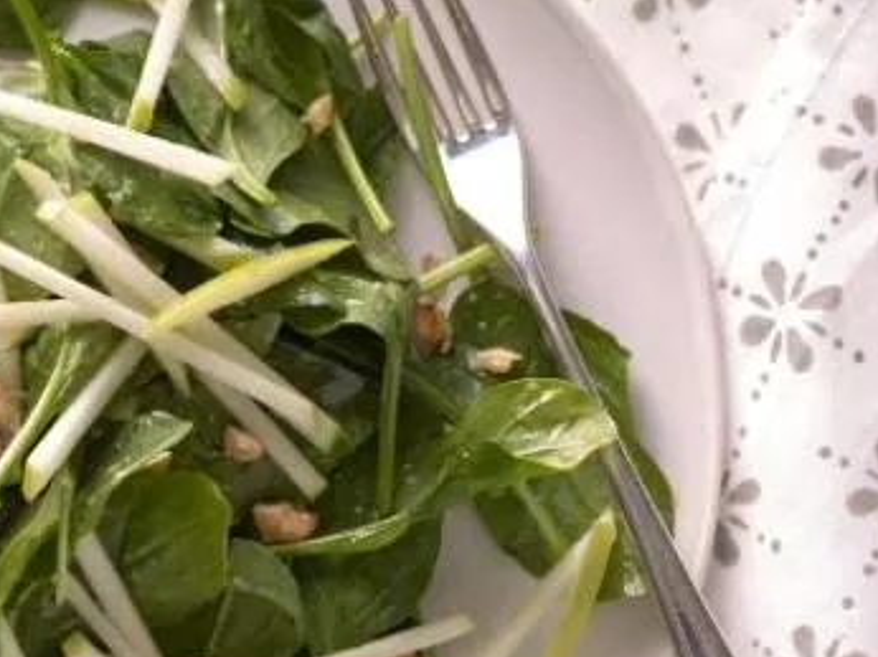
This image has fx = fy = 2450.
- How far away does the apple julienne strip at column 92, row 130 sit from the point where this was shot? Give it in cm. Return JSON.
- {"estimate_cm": 48.6}
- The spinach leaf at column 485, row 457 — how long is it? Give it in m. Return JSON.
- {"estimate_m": 0.068}
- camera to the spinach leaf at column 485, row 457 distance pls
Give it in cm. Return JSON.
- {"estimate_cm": 48.3}
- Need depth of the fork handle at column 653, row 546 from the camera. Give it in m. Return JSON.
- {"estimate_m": 0.491}
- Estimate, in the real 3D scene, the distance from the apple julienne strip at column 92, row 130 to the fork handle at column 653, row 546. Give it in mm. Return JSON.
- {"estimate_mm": 139}
